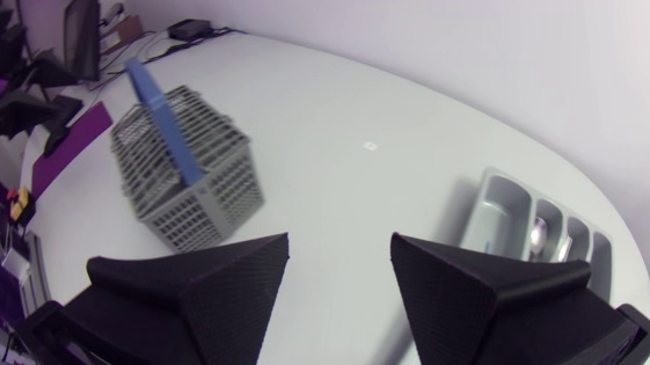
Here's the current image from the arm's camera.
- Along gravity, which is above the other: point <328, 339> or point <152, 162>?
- The one that's higher is point <152, 162>.
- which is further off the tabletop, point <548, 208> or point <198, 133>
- Of point <548, 208> and point <198, 133>, point <198, 133> is higher.
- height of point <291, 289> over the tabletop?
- Point <291, 289> is 0.0 inches above the tabletop.
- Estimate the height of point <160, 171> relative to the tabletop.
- Measured up from the tabletop, point <160, 171> is at 4.8 inches.
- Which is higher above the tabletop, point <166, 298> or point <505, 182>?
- The one that's higher is point <166, 298>.
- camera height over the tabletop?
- The lens's height over the tabletop is 11.9 inches.
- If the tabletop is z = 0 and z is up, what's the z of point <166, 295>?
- Relative to the tabletop, the height of point <166, 295> is 10.0 inches.
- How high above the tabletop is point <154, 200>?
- Measured up from the tabletop, point <154, 200> is at 4.8 inches.
